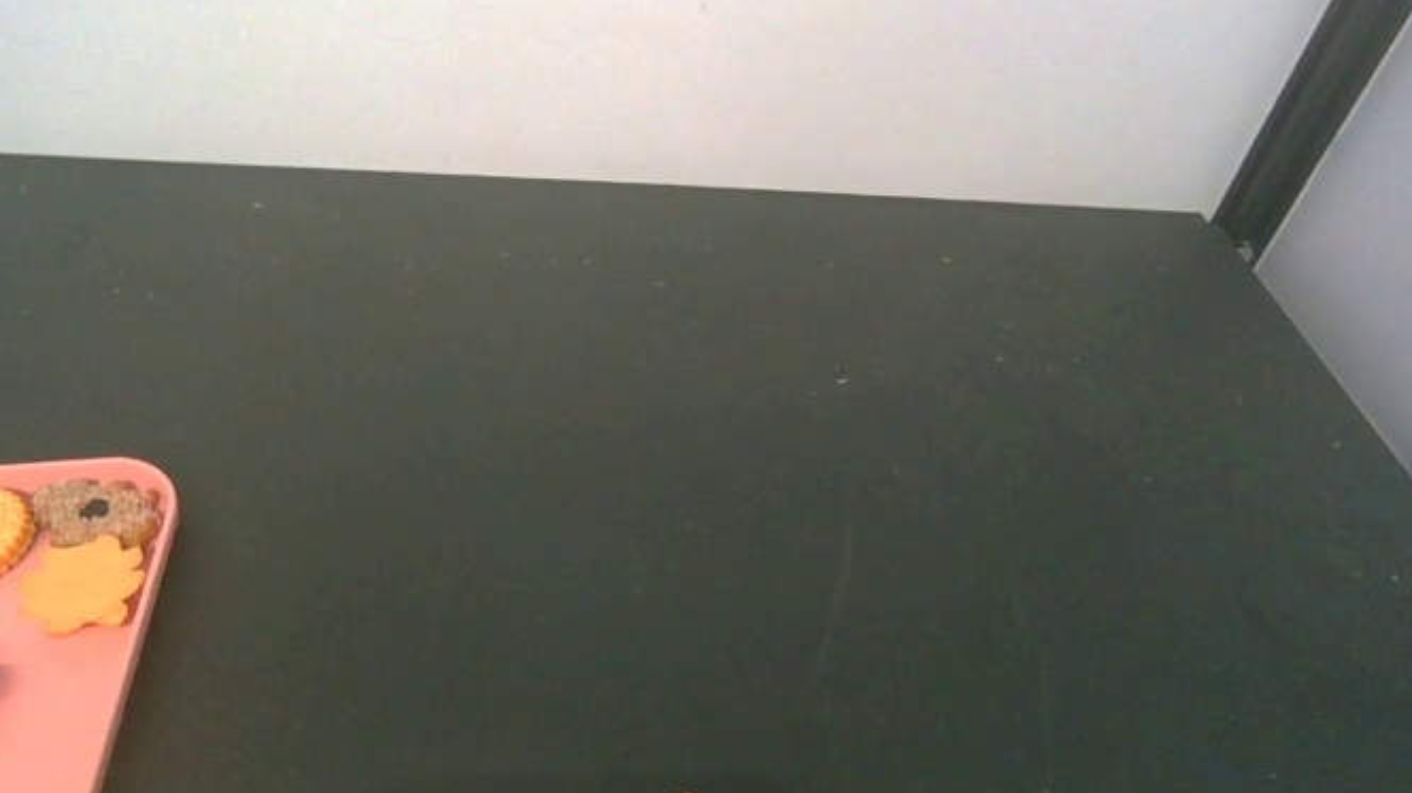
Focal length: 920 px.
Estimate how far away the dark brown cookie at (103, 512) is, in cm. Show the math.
Real size: about 4.8 cm
Edges: (35, 514), (158, 511)
Size in pixels = sqrt((158 - 35)^2 + (514 - 511)^2) = 123 px
Depth = focal length * real size / size in pixels = 920 * 4.8 / 123 = 35.9 cm
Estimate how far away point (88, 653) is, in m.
0.332
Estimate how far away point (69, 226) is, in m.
0.527
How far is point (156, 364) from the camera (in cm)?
44.9
